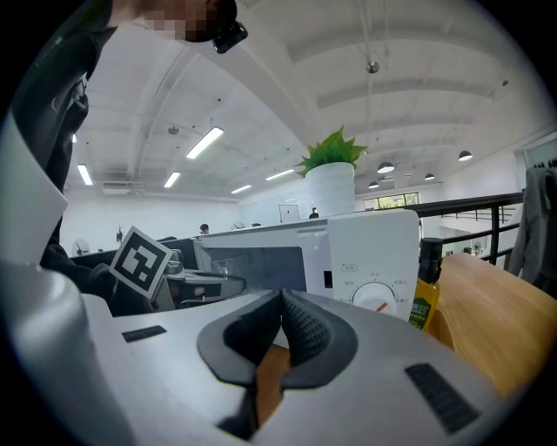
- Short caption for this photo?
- Gripper facing a white microwave
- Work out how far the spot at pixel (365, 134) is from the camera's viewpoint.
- 347 cm
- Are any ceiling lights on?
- Yes, several are lit
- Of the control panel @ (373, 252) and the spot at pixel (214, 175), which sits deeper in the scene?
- the spot at pixel (214, 175)
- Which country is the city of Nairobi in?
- Kenya
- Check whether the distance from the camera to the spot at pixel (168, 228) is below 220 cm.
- no
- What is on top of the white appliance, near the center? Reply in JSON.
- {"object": "potted plant"}
